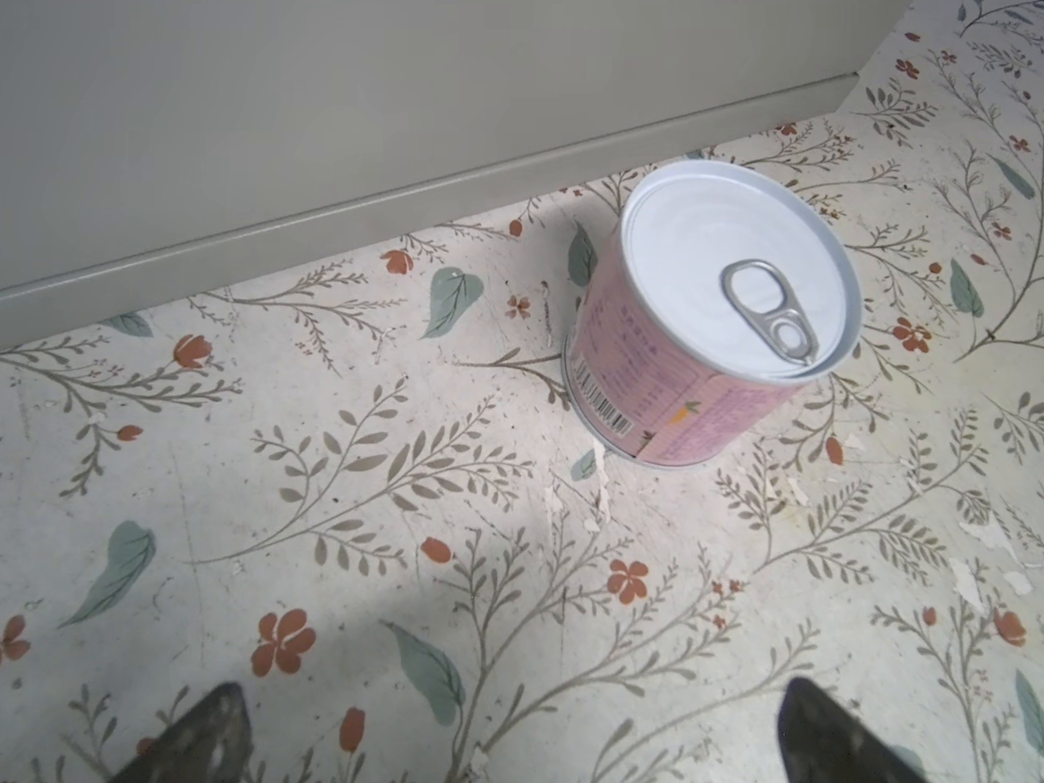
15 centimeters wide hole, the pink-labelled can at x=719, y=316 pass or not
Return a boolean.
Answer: true
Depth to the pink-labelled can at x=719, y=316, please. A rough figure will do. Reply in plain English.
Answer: Roughly 15 centimeters.
